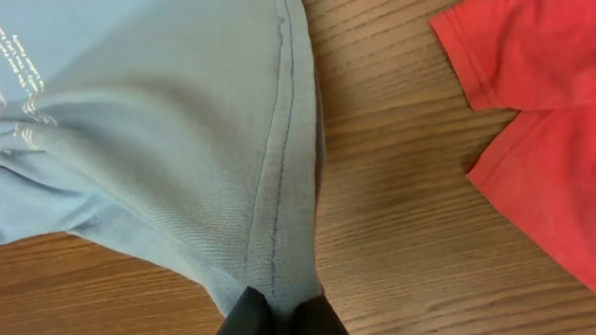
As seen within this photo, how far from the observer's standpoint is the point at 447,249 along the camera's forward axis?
324mm

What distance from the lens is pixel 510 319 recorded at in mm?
326

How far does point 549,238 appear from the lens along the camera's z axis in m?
0.31

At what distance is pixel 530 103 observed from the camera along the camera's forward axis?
0.924 ft

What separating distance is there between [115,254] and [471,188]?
0.32 m

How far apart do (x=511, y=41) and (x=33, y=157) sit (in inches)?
15.44

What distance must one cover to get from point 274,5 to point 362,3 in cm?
6.6

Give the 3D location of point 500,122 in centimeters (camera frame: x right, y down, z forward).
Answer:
(14.9, -3.3, 30.1)

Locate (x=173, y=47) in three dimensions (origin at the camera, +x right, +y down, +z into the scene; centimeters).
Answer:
(-9.6, -9.3, 30.6)

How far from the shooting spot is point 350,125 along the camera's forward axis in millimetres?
318

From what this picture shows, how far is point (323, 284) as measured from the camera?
34.7cm

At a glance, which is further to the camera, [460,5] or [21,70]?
[21,70]

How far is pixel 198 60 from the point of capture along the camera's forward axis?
30.0 centimetres

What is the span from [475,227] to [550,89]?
0.11 metres

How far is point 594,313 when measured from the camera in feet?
1.03

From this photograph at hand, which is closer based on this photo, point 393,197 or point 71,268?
point 393,197

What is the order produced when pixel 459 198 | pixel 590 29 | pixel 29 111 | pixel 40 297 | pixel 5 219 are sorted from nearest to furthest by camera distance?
pixel 590 29, pixel 459 198, pixel 29 111, pixel 5 219, pixel 40 297

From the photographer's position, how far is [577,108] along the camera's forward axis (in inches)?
11.02

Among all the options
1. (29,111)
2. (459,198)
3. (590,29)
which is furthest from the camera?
(29,111)

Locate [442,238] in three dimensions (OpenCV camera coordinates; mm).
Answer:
(112, 55, 323)

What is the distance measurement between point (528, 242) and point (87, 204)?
35.8 centimetres

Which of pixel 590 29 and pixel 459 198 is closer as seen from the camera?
pixel 590 29

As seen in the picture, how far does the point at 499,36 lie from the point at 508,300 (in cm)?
20.0
